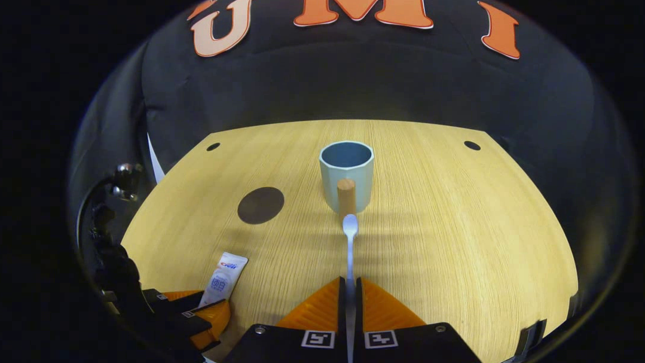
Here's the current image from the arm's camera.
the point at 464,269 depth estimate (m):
0.18
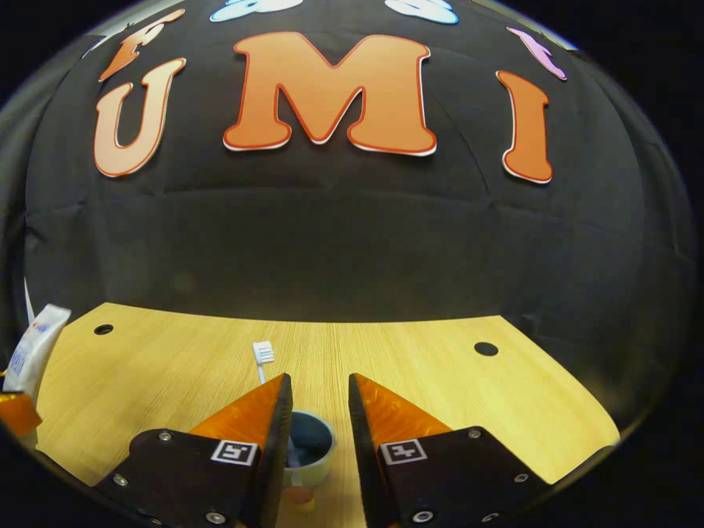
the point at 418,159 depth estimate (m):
0.39
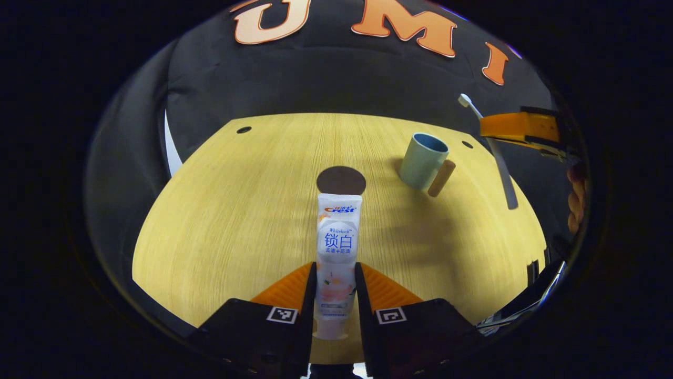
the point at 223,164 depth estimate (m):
0.37
